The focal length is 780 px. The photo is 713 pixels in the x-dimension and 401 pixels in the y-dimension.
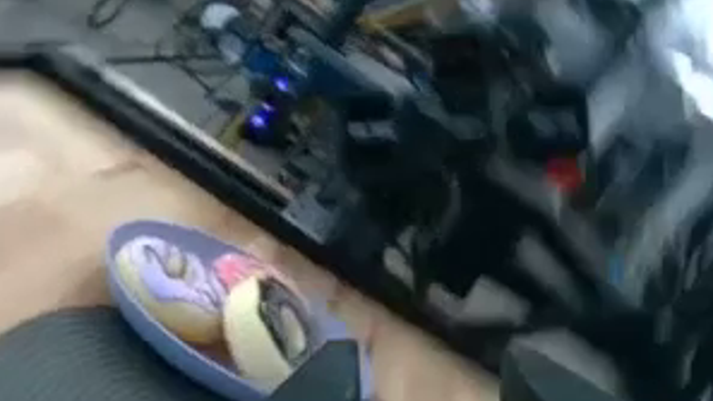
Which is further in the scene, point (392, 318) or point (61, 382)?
point (392, 318)

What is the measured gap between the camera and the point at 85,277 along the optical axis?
48.8cm

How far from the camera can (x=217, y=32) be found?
3600mm

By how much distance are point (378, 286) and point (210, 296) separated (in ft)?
1.019

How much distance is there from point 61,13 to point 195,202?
3283 mm

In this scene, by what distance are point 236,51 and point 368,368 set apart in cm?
314.0

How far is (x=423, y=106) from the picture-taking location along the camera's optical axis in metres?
0.594

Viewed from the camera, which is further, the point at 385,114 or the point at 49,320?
the point at 385,114

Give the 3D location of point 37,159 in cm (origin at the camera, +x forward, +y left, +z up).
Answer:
(59.7, 24.3, 3.0)

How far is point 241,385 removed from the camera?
1.401 feet

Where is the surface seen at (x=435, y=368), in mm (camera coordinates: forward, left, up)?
(702, -72, -154)

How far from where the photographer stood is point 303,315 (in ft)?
1.667

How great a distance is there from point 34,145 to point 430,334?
400 millimetres

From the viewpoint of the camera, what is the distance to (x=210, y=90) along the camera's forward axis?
11.757 feet

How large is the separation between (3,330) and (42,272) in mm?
73

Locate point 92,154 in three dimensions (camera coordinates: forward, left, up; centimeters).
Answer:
(67.3, 22.6, 3.8)

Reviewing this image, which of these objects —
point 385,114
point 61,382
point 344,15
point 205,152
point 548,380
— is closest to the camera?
point 548,380

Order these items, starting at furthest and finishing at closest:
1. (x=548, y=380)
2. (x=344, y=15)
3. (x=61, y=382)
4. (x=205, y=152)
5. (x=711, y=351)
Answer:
(x=344, y=15)
(x=205, y=152)
(x=711, y=351)
(x=61, y=382)
(x=548, y=380)

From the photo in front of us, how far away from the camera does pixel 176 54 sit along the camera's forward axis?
141.97 inches

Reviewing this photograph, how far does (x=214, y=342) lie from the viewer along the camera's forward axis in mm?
451

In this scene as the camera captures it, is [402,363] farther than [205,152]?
No

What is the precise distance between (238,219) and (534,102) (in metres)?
0.298

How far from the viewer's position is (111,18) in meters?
3.646
